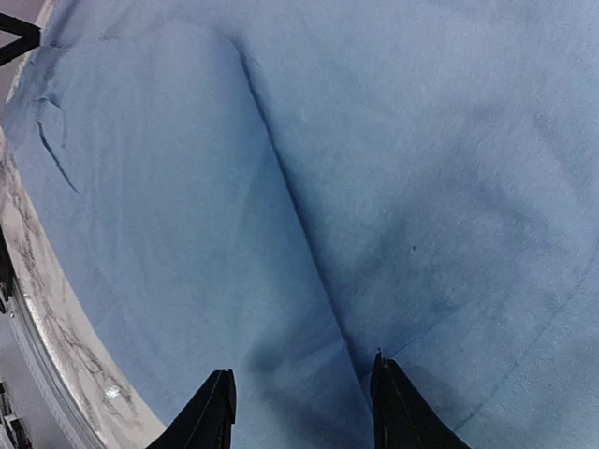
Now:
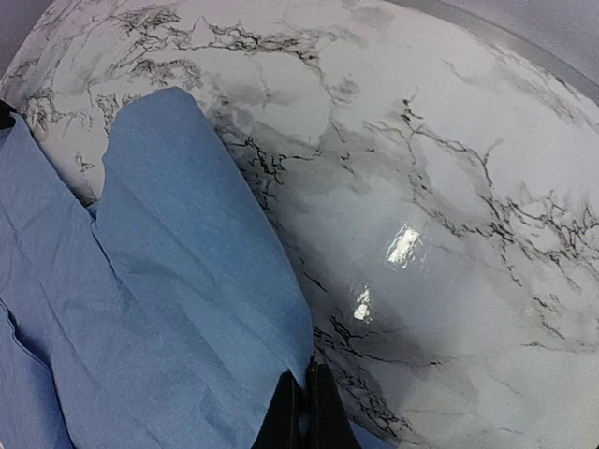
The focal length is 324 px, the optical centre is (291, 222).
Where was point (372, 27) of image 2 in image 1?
out of view
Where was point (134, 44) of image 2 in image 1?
out of view
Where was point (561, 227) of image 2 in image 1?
out of view
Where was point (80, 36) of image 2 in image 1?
out of view
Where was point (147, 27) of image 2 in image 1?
out of view
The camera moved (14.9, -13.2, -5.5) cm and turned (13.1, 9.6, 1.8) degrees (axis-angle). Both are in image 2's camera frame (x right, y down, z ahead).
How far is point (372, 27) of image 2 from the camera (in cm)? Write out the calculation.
In image 1: out of view, so can't triangulate
Depth by eye ≈ 17.5 cm
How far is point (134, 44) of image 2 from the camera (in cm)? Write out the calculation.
In image 1: out of view, so can't triangulate
Depth by eye ≈ 24.2 cm
